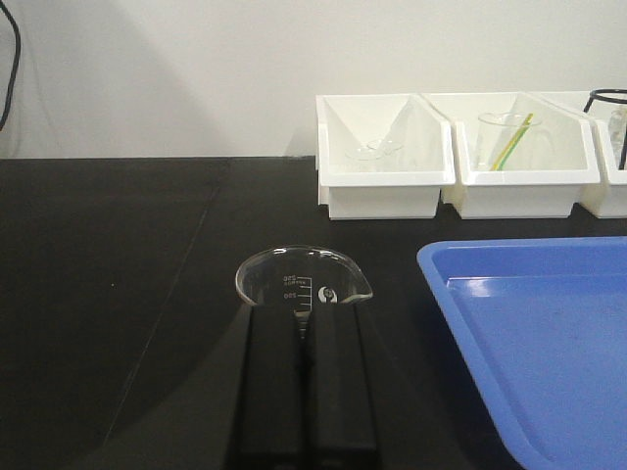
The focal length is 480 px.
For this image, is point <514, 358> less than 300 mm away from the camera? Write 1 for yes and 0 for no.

0

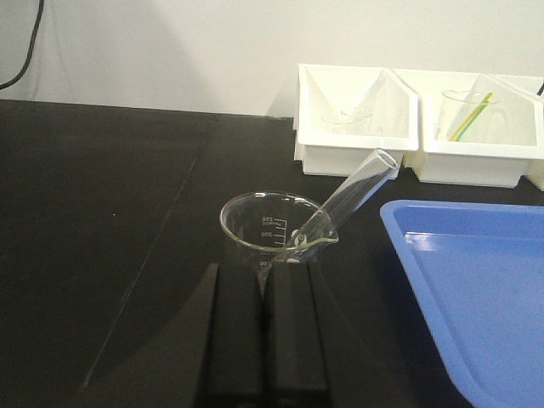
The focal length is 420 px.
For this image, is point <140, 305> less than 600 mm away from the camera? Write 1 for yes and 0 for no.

1

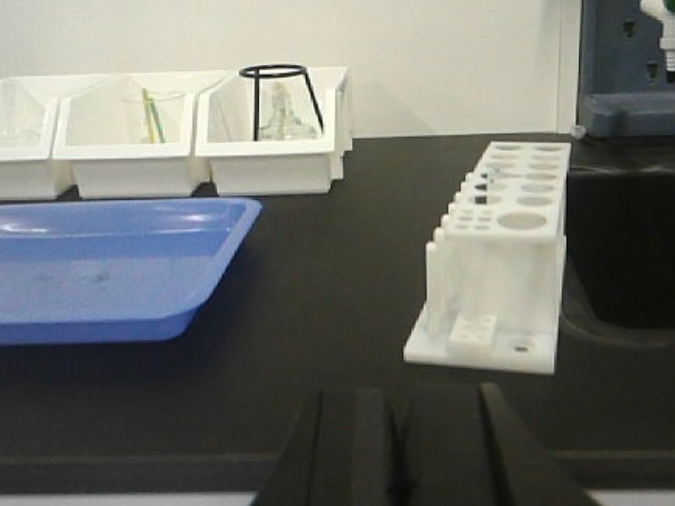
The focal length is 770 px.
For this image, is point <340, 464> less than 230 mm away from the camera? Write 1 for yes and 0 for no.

1

